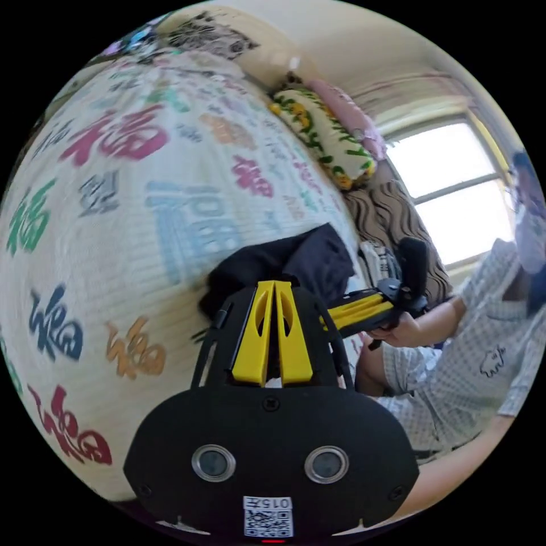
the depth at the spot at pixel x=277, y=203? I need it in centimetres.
around 35.1 cm
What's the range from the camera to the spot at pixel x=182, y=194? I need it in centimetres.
around 18.8 cm
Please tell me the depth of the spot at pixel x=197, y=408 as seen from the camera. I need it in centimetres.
around 4.2 cm
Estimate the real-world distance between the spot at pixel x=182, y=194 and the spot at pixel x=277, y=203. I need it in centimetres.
around 22.1 cm
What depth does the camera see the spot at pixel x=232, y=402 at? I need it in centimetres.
around 4.6 cm
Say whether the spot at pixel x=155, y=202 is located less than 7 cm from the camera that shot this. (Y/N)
N
